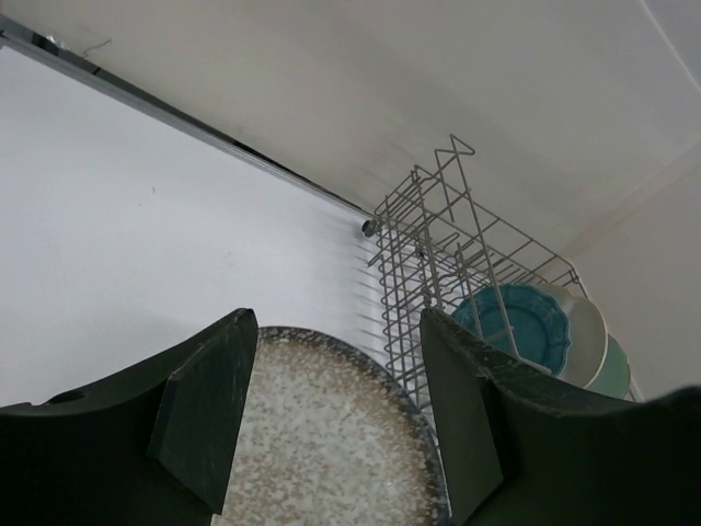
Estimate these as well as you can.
Please compare the spot at pixel 514,311 and the spot at pixel 139,507 and say which is nearer to the camera. The spot at pixel 139,507.
The plate at 318,438 is how far from the camera? Around 35.2 centimeters.
Give the depth of the spot at pixel 392,73 relative to the camera. Around 69.0 centimeters.
Would the spot at pixel 530,277 be farther from the viewpoint than the spot at pixel 21,118? Yes or no? Yes.
